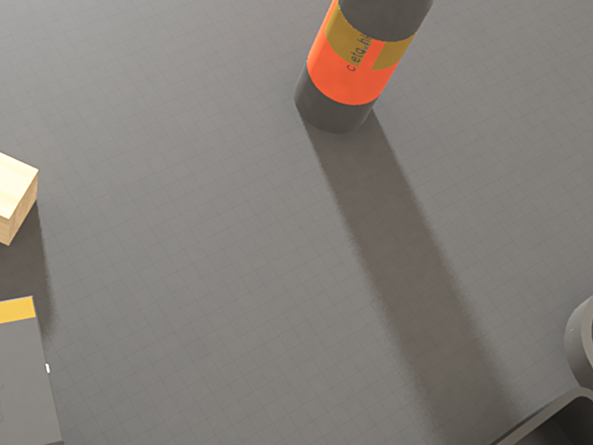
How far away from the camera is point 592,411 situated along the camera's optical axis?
0.640m

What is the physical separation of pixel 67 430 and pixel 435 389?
0.801ft

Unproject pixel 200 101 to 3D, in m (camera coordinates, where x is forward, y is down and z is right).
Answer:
(0.724, -0.089, -0.070)

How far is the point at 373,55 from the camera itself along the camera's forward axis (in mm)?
656

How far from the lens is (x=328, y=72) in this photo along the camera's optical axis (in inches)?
27.08

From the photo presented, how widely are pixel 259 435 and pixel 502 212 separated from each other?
0.263 meters

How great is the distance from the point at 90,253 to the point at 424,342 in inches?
9.25

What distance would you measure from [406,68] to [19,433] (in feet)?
1.595

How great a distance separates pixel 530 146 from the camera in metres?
0.786

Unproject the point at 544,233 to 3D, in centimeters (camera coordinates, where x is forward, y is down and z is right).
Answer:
(75.1, 0.8, 18.9)

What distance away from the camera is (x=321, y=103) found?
71.6 cm

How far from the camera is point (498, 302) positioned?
712 millimetres

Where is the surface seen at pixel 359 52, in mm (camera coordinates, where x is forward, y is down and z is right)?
(657, -113, 42)

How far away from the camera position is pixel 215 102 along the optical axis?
2.386ft

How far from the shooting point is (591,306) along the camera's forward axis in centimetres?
70.2

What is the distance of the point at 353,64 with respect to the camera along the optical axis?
66.9 cm
